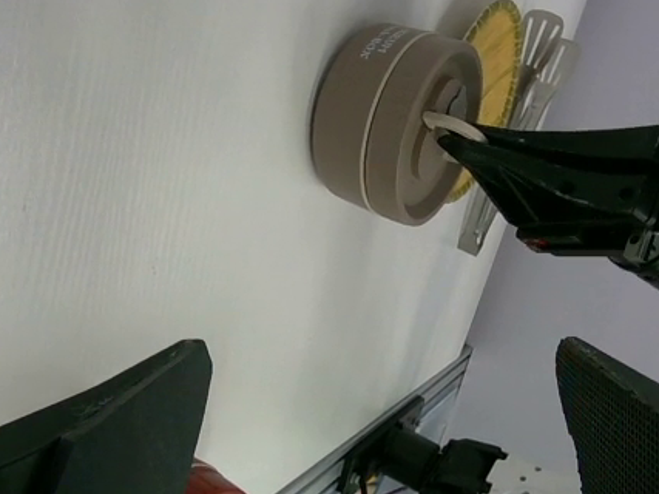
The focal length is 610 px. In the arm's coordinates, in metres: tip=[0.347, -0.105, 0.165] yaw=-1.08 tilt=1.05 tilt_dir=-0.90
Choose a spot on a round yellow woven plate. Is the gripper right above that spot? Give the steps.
Round yellow woven plate: pixel (494, 34)
Going straight down, the gripper lands at: (8, 190)
Error right in the picture ≈ 0.419 m
Error up in the picture ≈ -0.071 m (measured in the arm's xy plane; from this camera angle, the point appears above the landing spot)
Picture right, in the arm's axes = (cos(yaw), sin(yaw)) = (cos(-1.08), sin(-1.08)) = (0.471, -0.882)
Picture up, in the arm's axes = (-sin(yaw), cos(yaw)) = (0.882, 0.471)
Move = error right · picture right + error up · picture up = 0.419 · (0.471, -0.882) + (-0.071) · (0.882, 0.471) = (0.135, -0.403) m
Goal = tip + move = (0.347, -0.105) + (0.135, -0.403) = (0.482, -0.508) m
Length of the move = √(0.135² + (-0.403)²) = 0.425 m
Lined up (within 0.02 m)? 0.425 ≥ 0.02, so no
